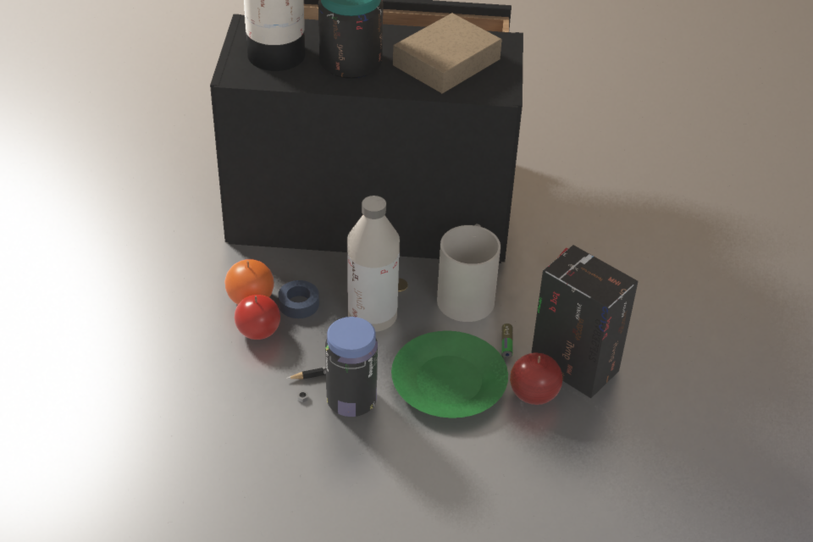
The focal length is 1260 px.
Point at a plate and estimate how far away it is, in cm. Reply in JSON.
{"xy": [450, 374], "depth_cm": 162.5}
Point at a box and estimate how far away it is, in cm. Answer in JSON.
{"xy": [583, 318], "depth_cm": 153.5}
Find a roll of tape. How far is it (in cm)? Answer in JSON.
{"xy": [298, 307], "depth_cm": 168.4}
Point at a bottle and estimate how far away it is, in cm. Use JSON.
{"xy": [373, 266], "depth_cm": 160.0}
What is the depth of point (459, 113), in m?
1.615
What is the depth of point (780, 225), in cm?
186.3
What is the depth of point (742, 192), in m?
1.917
